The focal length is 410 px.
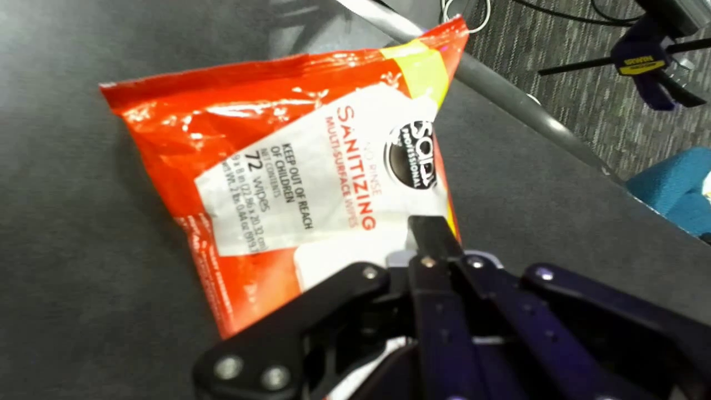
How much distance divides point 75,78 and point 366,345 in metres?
0.170

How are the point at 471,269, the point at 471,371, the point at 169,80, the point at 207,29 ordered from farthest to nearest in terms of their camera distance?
the point at 207,29
the point at 169,80
the point at 471,269
the point at 471,371

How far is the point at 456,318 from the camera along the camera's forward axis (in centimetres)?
9.3

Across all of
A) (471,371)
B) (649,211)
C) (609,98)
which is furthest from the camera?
(609,98)

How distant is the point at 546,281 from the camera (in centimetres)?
11.5

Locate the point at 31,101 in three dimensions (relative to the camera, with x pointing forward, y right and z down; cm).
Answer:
(17.6, -13.9, -4.3)

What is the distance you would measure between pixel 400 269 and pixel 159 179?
0.108m

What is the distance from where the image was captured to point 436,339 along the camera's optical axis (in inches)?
3.38

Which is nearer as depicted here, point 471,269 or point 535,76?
point 471,269

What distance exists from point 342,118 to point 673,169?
1.168 meters

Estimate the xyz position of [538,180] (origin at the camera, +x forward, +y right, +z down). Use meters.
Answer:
(0.283, 0.127, -0.015)

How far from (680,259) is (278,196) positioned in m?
0.365

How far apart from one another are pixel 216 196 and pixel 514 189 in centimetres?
19.9

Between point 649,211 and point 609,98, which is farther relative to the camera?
point 609,98

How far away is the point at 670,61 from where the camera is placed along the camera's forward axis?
51.1 cm

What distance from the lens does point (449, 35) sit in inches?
7.60

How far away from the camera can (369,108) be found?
174 millimetres

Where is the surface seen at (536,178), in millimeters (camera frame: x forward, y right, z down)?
(283, 125, -16)

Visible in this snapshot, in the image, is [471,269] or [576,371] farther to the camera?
[471,269]

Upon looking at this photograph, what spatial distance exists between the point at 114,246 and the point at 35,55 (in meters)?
0.089

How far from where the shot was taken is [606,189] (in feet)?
1.013

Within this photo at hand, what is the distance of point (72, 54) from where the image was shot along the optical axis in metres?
0.178

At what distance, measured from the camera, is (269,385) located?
8.5 centimetres
